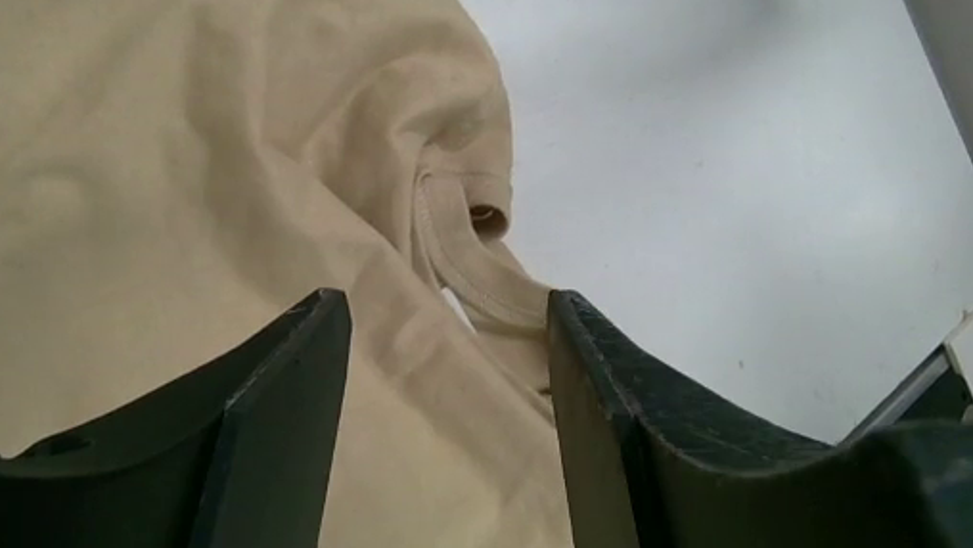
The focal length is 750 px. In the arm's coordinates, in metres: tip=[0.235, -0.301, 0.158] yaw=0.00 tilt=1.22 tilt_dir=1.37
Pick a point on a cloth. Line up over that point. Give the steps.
Cloth: pixel (167, 114)
Where the gripper would land: (259, 364)
Offset right in the picture: about -0.046 m
Offset up in the picture: about 0.073 m
Picture right, in the arm's axes = (cos(yaw), sin(yaw)) = (cos(0.00), sin(0.00)) = (1.000, 0.000)
Picture up, in the arm's axes = (-sin(yaw), cos(yaw)) = (0.000, 1.000)
Move = offset right * picture right + offset up * picture up = -0.046 * (1.000, 0.000) + 0.073 * (0.000, 1.000) = (-0.046, 0.073) m
Target = tip + move = (0.235, -0.301) + (-0.046, 0.073) = (0.189, -0.228) m
Distance to move = sqrt((-0.046)^2 + 0.073^2) = 0.086 m
Lined up before moving (within 0.02 m)? 0.086 >= 0.02, so no
